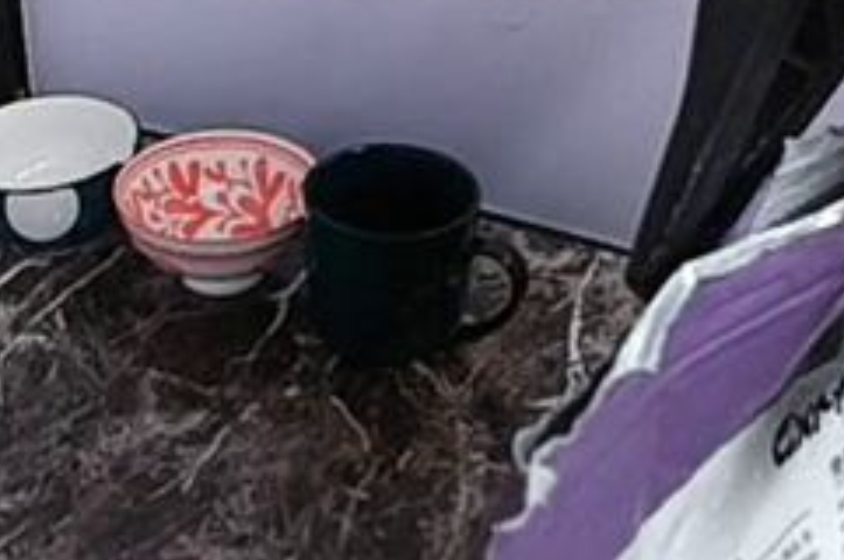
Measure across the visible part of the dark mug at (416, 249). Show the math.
True span ≈ 11.1 cm
Edge pixels: (416, 148), (416, 358)
Apparent span = 358 - 148 = 210 px
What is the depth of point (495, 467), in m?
0.57
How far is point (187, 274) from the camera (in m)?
0.63
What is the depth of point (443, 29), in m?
0.73
